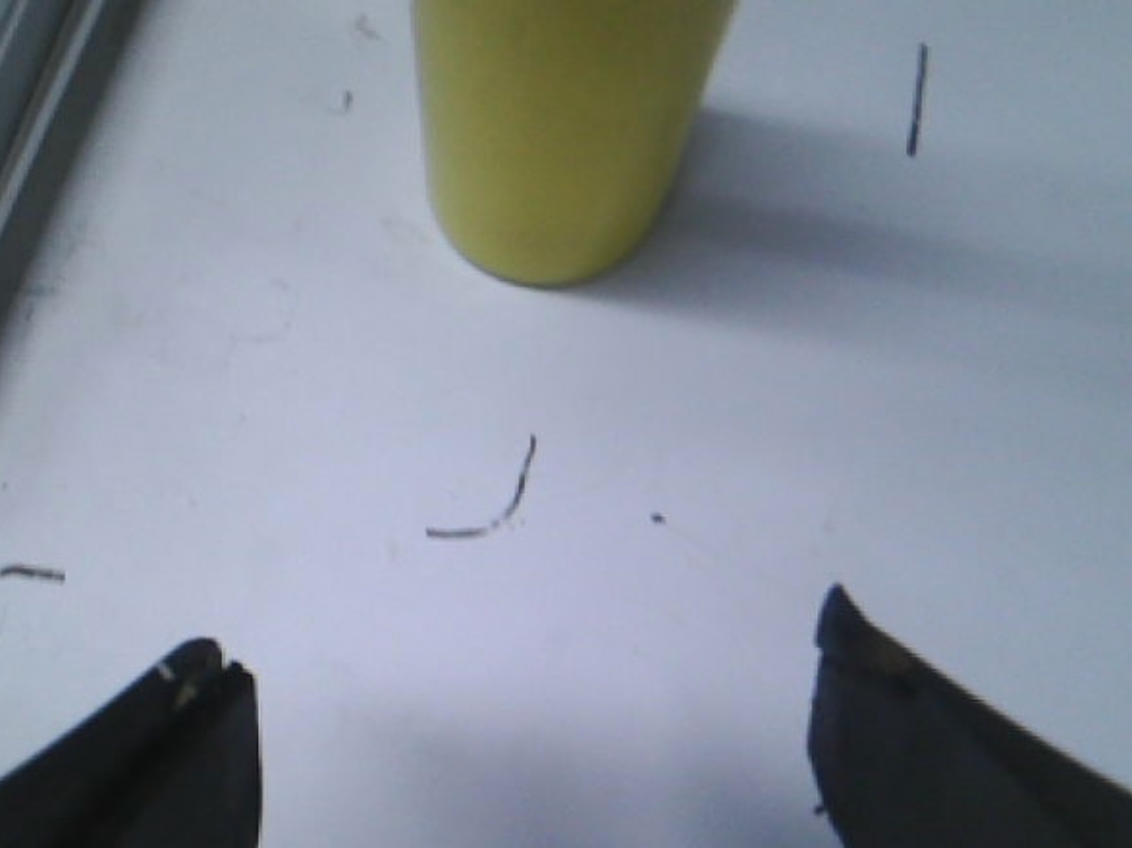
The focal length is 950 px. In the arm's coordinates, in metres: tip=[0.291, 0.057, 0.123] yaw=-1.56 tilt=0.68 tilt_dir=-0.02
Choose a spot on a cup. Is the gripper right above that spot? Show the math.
Cup: at (560, 105)
Going straight down, the gripper lands at: (522, 725)
Offset right in the image ≈ 0.009 m
Offset up in the image ≈ 0.110 m
Image right, in the arm's axes = (cos(yaw), sin(yaw)) = (cos(-1.56), sin(-1.56)) = (0.011, -1.000)
Image up, in the arm's axes = (-sin(yaw), cos(yaw)) = (1.000, 0.011)
Move = offset right × image right + offset up × image up = 0.009 × (0.011, -1.000) + 0.110 × (1.000, 0.011) = (0.110, -0.008) m
Goal = tip + move = (0.291, 0.057) + (0.110, -0.008) = (0.401, 0.049) m
Distance to move = √(0.110² + (-0.008)²) = 0.110 m
Lined up (within 0.02 m)? 0.110 ≥ 0.02, so no
